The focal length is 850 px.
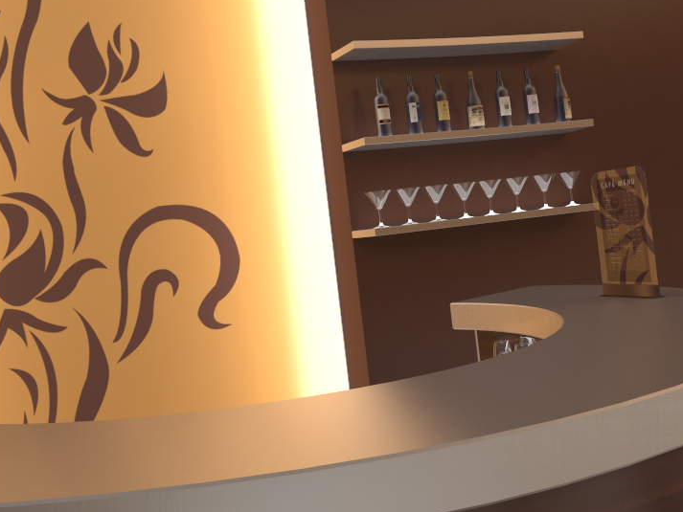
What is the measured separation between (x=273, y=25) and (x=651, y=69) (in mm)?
2097

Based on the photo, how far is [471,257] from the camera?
4.37m

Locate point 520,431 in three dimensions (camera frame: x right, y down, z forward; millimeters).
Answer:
(263, 257, 1266)

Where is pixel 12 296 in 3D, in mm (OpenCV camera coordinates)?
(-1562, 191, 3994)

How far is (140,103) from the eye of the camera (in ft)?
14.3

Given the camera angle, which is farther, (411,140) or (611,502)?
(411,140)

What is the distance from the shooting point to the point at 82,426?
5.38ft

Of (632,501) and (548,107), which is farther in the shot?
(548,107)

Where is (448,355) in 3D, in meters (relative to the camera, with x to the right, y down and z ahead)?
(0.54, 0.50, 4.32)

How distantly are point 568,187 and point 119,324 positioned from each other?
7.88 feet

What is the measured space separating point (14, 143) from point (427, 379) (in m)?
2.99

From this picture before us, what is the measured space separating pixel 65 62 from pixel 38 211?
2.50ft

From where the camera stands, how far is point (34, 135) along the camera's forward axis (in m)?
4.07

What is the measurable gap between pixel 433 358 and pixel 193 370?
1253 millimetres

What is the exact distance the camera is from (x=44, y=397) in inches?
160

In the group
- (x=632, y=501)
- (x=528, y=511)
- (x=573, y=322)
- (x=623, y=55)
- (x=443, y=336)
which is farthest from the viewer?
(x=623, y=55)

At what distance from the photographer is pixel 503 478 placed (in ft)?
4.11

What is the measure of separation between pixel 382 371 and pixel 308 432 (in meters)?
2.81

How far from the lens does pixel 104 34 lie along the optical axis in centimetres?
427

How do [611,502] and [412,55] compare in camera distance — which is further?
[412,55]

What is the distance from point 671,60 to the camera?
466 cm

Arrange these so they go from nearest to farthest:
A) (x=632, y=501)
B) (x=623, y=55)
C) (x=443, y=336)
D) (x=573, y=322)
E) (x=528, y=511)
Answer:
(x=528, y=511) → (x=632, y=501) → (x=573, y=322) → (x=443, y=336) → (x=623, y=55)

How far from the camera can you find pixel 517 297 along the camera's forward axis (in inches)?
125
